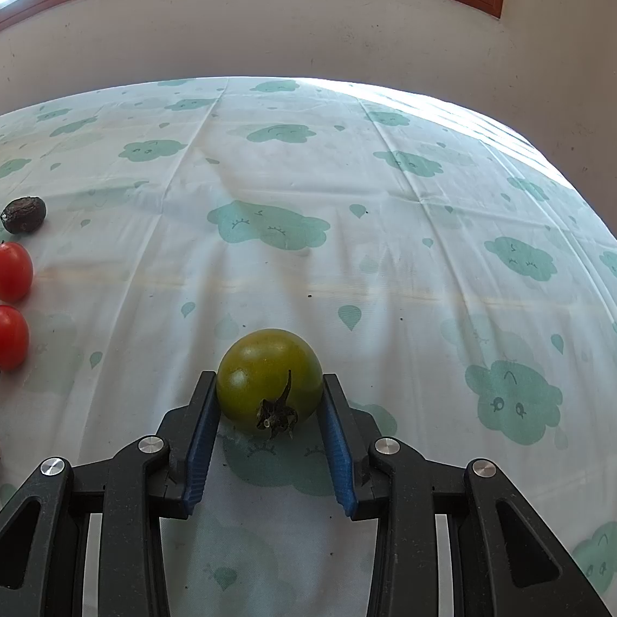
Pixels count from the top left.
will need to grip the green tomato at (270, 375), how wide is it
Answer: 3.5 centimeters
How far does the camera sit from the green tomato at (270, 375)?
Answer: 9.9 centimeters
